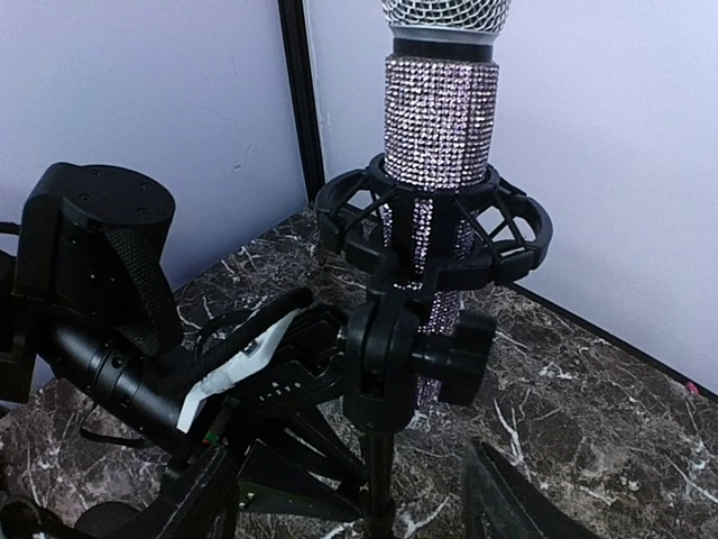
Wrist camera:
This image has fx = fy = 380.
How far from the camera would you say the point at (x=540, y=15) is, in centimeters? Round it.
31 cm
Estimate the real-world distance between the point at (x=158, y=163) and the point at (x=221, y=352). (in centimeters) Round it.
48 cm
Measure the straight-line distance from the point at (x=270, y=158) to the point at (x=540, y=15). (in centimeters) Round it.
50 cm
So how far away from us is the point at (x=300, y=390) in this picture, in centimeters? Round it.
13 cm
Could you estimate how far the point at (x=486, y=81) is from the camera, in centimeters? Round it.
10 cm
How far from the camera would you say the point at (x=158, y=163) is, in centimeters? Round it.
51 cm
